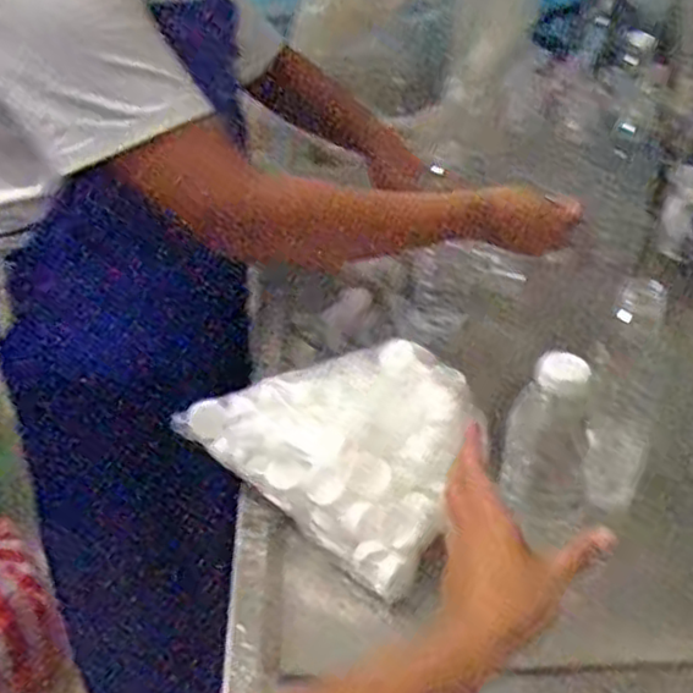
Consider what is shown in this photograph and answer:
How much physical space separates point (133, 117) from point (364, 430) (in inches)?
12.45

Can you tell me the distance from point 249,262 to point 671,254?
53.4 cm

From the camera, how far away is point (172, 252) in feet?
2.68

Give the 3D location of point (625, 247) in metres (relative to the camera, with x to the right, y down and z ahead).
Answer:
(0.349, -0.124, 1.018)

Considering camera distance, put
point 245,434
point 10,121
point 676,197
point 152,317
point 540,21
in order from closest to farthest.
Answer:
point 245,434, point 10,121, point 152,317, point 676,197, point 540,21

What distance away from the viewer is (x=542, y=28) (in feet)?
4.29

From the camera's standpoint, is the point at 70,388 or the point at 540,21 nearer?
the point at 70,388

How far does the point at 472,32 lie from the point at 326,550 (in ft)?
3.25

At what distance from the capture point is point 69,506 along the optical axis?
0.94m

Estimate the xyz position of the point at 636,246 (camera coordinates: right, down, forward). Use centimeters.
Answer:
(36.1, -12.5, 101.5)

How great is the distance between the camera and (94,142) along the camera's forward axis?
0.70 meters

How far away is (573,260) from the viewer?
1.02 meters

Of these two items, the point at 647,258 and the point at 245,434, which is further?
the point at 647,258

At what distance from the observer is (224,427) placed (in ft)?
2.18

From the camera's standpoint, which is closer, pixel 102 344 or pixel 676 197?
pixel 102 344

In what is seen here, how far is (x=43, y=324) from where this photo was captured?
83.8cm

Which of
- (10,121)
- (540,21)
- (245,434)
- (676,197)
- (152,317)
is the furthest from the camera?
(540,21)

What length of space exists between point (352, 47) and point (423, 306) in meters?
0.63

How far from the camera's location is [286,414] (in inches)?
25.41

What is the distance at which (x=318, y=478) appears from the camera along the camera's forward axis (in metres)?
0.63

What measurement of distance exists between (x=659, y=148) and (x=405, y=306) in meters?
0.36

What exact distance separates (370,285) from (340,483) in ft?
1.08

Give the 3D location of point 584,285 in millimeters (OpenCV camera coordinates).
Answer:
(302, -77, 1034)
